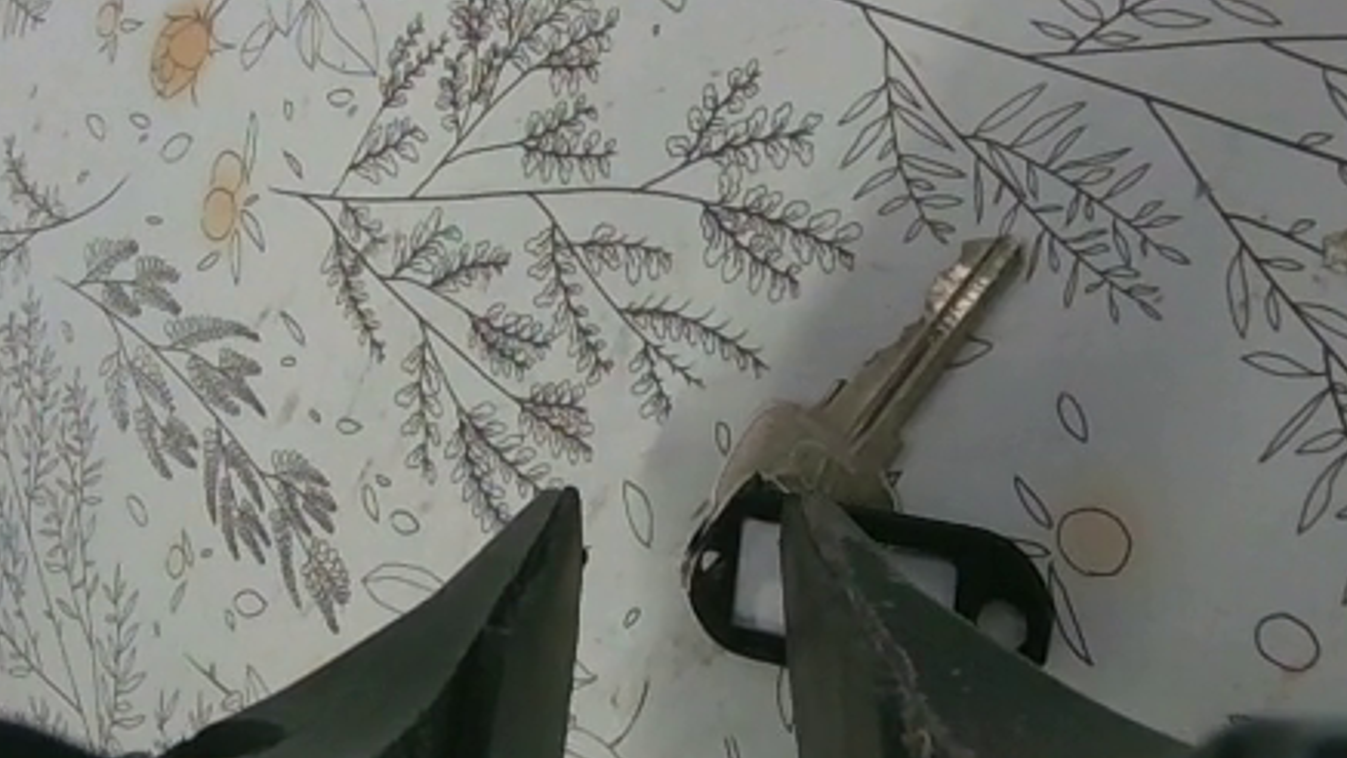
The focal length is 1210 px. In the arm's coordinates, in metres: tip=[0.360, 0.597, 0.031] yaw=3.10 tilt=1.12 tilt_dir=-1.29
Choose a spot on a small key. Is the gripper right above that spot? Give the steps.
Small key: pixel (839, 445)
Where the gripper would land: (750, 520)
Offset right in the picture ≈ 0.014 m
Offset up in the picture ≈ 0.010 m
Picture right, in the arm's axes = (cos(yaw), sin(yaw)) = (cos(3.10), sin(3.10)) = (-0.999, 0.042)
Picture up, in the arm's axes = (-sin(yaw), cos(yaw)) = (-0.042, -0.999)
Move = offset right · picture right + offset up · picture up = 0.014 · (-0.999, 0.042) + 0.010 · (-0.042, -0.999) = (-0.014, -0.009) m
Target = tip + move = (0.360, 0.597) + (-0.014, -0.009) = (0.346, 0.588) m
Distance to move = √((-0.014)² + (-0.009)²) = 0.017 m
Lined up (within 0.02 m)? 0.017 < 0.02, so yes
